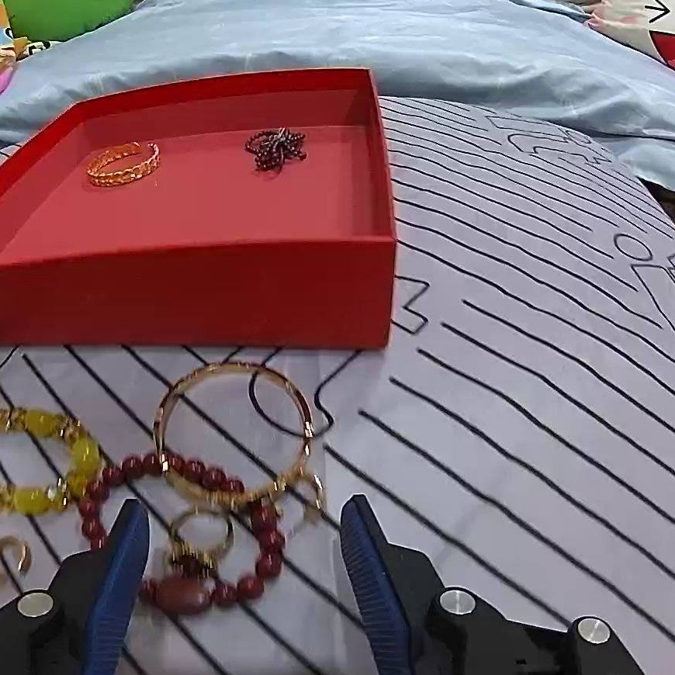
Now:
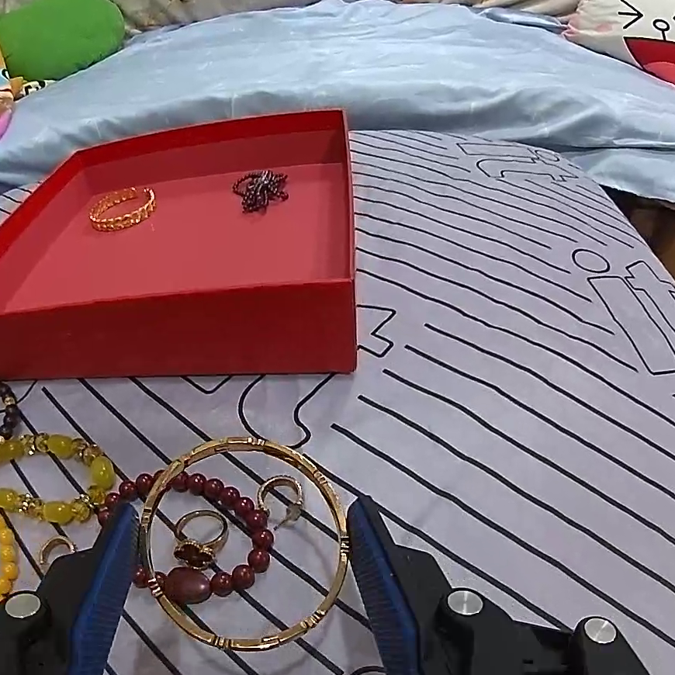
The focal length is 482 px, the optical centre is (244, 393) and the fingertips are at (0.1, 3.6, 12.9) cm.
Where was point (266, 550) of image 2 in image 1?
[276, 556]
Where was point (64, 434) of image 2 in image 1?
[44, 408]
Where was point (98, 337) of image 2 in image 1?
[91, 296]
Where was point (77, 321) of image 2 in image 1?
[69, 277]
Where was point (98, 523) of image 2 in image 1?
[79, 514]
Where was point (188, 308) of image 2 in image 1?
[196, 264]
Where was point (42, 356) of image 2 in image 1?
[26, 317]
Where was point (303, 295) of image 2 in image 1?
[329, 255]
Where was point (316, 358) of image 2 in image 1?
[343, 330]
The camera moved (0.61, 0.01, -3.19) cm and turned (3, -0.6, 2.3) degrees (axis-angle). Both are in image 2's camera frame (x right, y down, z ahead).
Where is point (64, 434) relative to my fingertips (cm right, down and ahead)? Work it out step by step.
In image 1: (44, 408)
Lens distortion: small
Without the rotation = (44, 408) rotated by (-3, 0.6, -2.3) degrees = (50, 441)
Shift in x = 50 - 64 = -14 px
Pixels from centre = 50 - 244 = -194 px
Depth = (focal length * move right - pixels from centre * move ahead) / shift = (482 * 0.61 - (-194) * (-3.19)) / (-14) = (294.02 - 618.86) / (-14) = -324.84 / (-14) = 23.2 cm
Right of the camera: about -9.2 cm
Down from the camera: about 2.1 cm
From the fingertips = (right, down, depth) - fingertips = (-9.2, 2.1, 23.2) - (0.1, 3.6, 12.9) = (-9.3, -1.5, 10.3) cm
Is that point where the fingertips would close? no
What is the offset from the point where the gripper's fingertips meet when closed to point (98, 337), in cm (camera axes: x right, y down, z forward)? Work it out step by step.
In image 1: (91, 296)
Lens distortion: small
Without the rotation = (91, 296) rotated by (-3, 0.6, -2.3) degrees = (95, 328)
Shift in y = 328 - 337 = -9 px, too small to triangulate
Depth: about 21.5 cm
Right of the camera: about -6.7 cm
Down from the camera: about -2.6 cm
From the fingertips = (right, down, depth) - fingertips = (-6.7, -2.6, 21.5) - (0.1, 3.6, 12.9) = (-6.8, -6.2, 8.6) cm
Is that point where the fingertips would close? no
